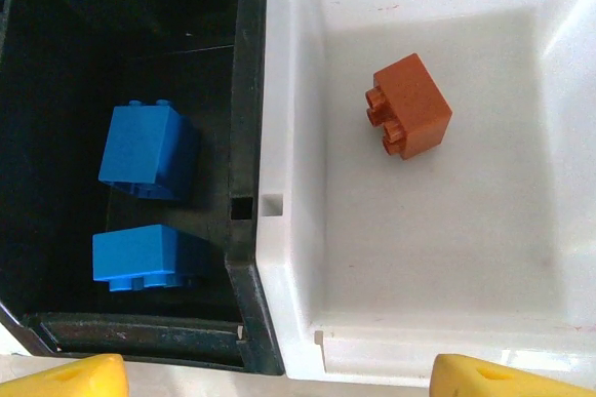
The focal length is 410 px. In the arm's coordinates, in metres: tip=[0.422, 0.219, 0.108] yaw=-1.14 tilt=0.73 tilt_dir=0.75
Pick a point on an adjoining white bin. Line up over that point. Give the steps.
Adjoining white bin: at (441, 239)
Going straight down, the gripper lands at: (319, 355)
Gap right in the picture ≈ 0.049 m
Gap up in the picture ≈ 0.047 m
Picture right, in the arm's axes = (cos(yaw), sin(yaw)) = (cos(-1.14), sin(-1.14)) = (0.418, -0.909)
Picture up, in the arm's axes = (-sin(yaw), cos(yaw)) = (0.909, 0.418)
Move = gap right × picture right + gap up × picture up = 0.049 × (0.418, -0.909) + 0.047 × (0.909, 0.418) = (0.063, -0.025) m
Target = tip + move = (0.422, 0.219) + (0.063, -0.025) = (0.485, 0.194) m
Distance to move = √(0.063² + (-0.025)²) = 0.068 m
Already lined up (within 0.02 m)? 0.068 ≥ 0.02, so no
